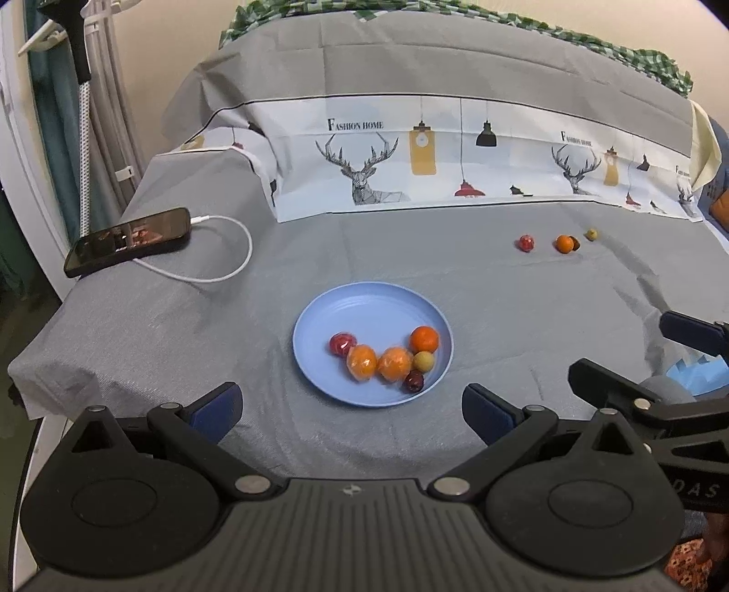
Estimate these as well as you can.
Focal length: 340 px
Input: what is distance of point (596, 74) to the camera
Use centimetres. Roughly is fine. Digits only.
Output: 61
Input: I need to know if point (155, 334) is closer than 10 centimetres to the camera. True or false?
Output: false
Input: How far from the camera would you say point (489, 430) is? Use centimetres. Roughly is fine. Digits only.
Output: 11
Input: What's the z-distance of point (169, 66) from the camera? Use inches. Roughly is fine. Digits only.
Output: 27
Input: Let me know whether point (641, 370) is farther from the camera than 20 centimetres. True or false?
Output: true
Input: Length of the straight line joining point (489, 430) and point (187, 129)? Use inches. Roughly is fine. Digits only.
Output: 34
